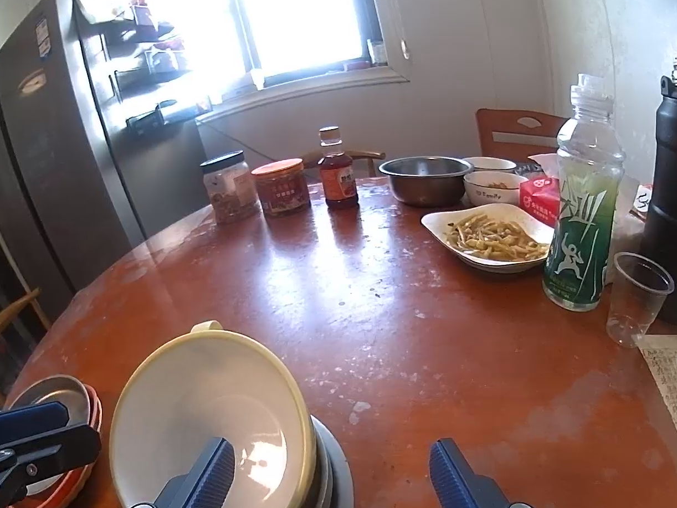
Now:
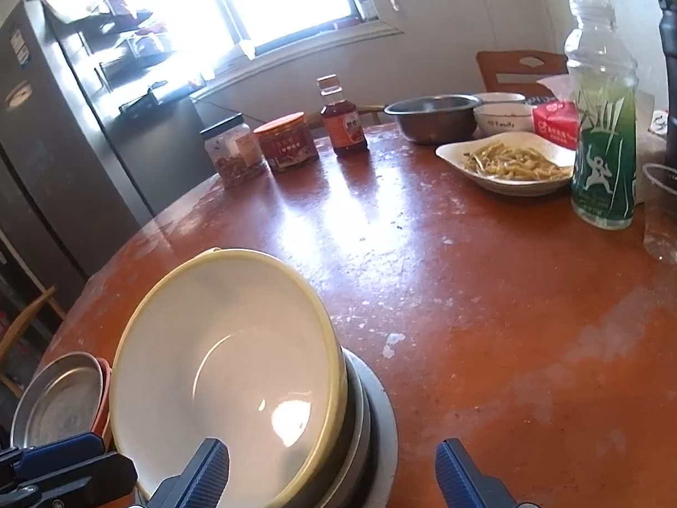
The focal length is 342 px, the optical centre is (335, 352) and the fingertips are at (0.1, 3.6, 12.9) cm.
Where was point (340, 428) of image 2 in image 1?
[310, 485]
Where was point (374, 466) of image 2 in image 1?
out of view
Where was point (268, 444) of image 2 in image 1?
[246, 495]
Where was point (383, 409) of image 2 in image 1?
[343, 473]
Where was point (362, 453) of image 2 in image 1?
out of view
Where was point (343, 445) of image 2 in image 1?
[311, 500]
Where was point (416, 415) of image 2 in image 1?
[373, 479]
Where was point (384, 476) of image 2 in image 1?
out of view
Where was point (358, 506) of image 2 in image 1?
out of view
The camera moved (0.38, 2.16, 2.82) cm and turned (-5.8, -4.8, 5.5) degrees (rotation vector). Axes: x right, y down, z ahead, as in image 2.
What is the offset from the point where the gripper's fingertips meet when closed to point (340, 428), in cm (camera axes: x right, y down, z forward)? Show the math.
In image 1: (310, 485)
Lens distortion: too large to triangulate
Estimated depth ≈ 12.1 cm
Right of the camera = (x − centre x) × depth ÷ focal length = (340 − 335) × 12.1 ÷ 342 = 0.2 cm
Down from the camera = (y − centre y) × depth ÷ focal length = (428 − 352) × 12.1 ÷ 342 = 2.7 cm
From the fingertips = (right, down, depth) − fingertips = (0.2, 2.7, 12.1) − (0.1, 3.6, 12.9) = (0.1, -0.9, -0.8) cm
If I closed now, would that point be between the fingertips? maybe
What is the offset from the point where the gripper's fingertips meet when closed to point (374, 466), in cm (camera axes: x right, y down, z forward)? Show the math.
In image 1: out of view, so can't triangulate
Estimated depth ≈ 13.2 cm
Right of the camera ≈ 1.5 cm
Down from the camera ≈ 4.6 cm
From the fingertips = (right, down, depth) − fingertips = (1.5, 4.6, 13.2) − (0.1, 3.6, 12.9) = (1.4, 1.0, 0.3) cm
If I closed now, would that point be between the fingertips? yes
